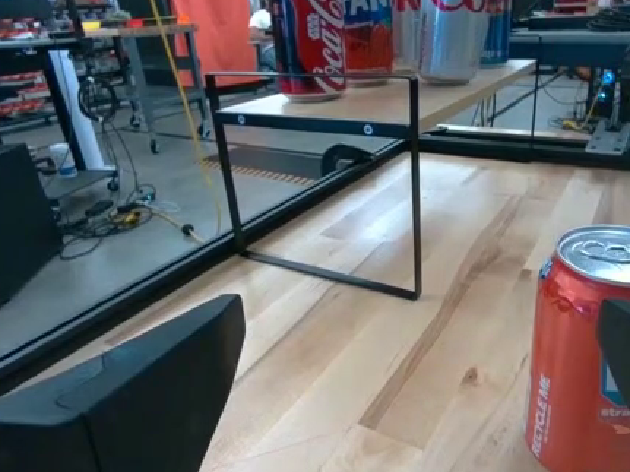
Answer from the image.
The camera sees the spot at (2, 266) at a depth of 88.4 in.
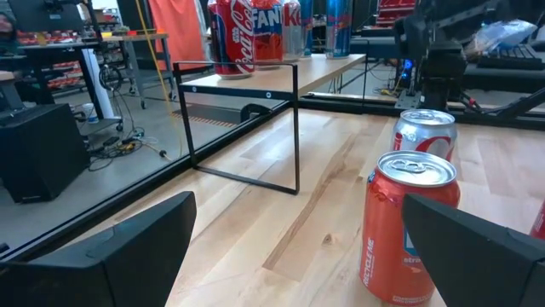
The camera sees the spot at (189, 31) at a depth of 194.2 in.
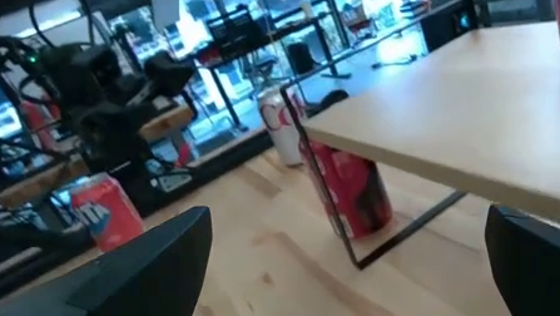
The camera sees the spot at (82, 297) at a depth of 2.5 in.
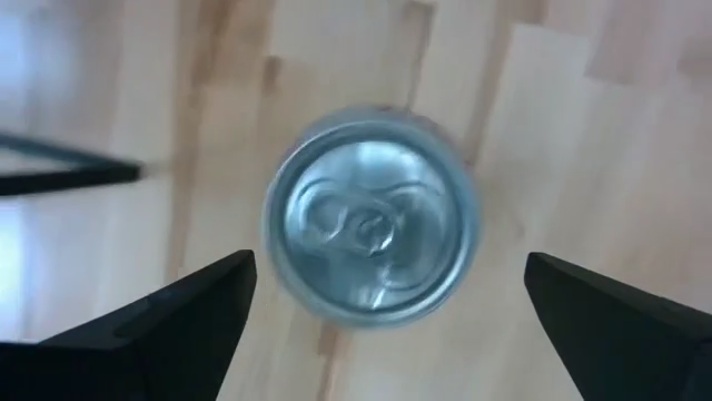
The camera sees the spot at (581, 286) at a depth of 3.3 in.
